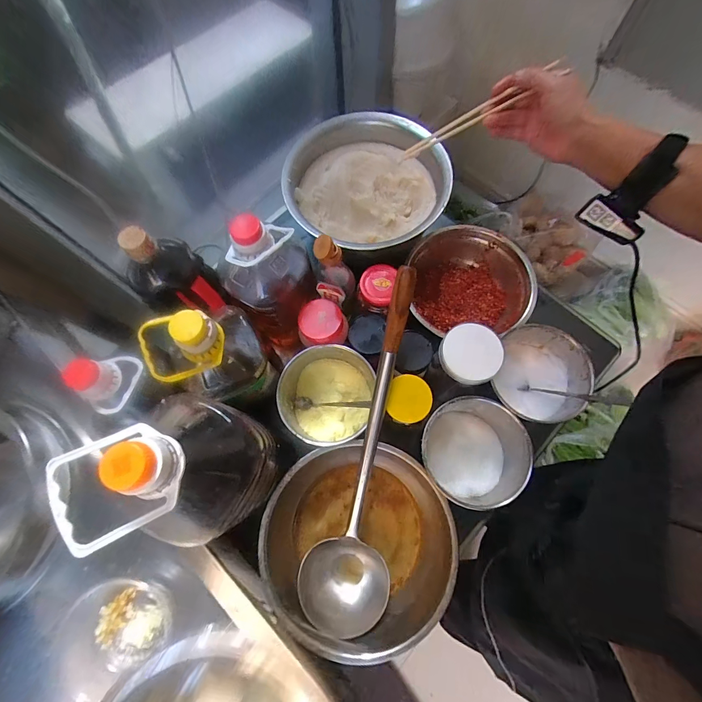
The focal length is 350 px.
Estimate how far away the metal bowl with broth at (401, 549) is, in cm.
53.3
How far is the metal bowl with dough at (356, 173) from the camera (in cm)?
65.4
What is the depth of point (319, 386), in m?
0.531
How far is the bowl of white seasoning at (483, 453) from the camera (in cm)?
54.7
